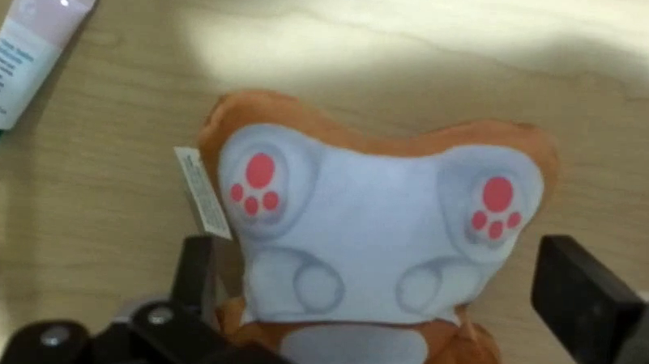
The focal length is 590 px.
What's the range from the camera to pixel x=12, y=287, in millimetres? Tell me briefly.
Pixel x=12, y=287 is at a depth of 234 millimeters.
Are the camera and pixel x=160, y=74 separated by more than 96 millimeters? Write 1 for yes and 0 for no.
1
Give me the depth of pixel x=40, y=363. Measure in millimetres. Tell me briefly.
The depth of pixel x=40, y=363 is 94 millimeters.
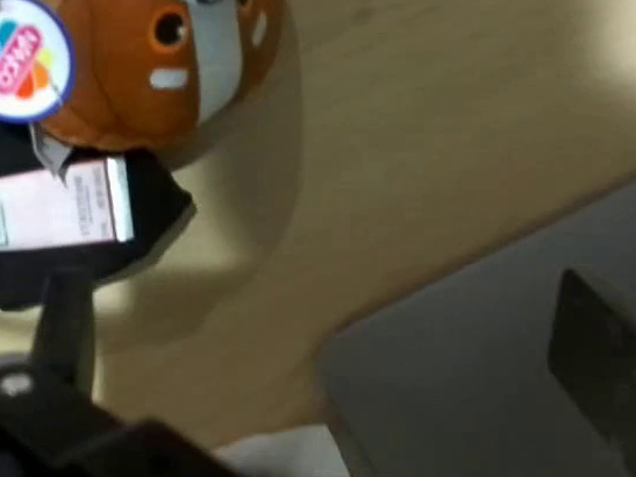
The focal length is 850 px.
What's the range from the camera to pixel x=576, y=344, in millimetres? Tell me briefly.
Pixel x=576, y=344 is at a depth of 164 millimeters.
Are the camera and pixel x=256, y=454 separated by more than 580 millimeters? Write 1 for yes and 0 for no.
0
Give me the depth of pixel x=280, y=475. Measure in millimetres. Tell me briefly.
The depth of pixel x=280, y=475 is 376 millimeters.
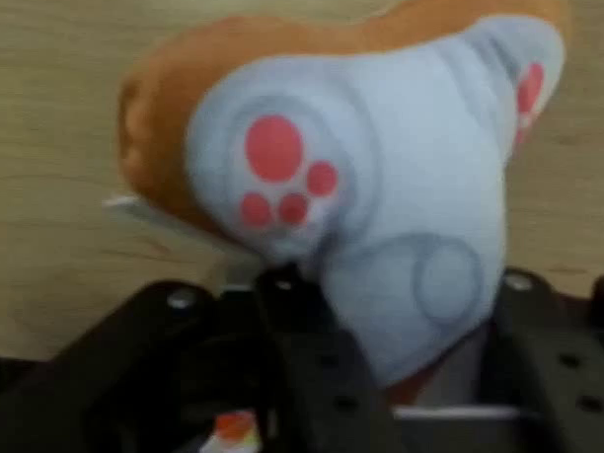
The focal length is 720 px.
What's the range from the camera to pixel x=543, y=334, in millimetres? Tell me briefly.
Pixel x=543, y=334 is at a depth of 112 millimeters.
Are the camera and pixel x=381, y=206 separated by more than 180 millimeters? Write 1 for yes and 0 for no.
0
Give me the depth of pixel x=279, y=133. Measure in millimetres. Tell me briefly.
The depth of pixel x=279, y=133 is 114 millimeters.
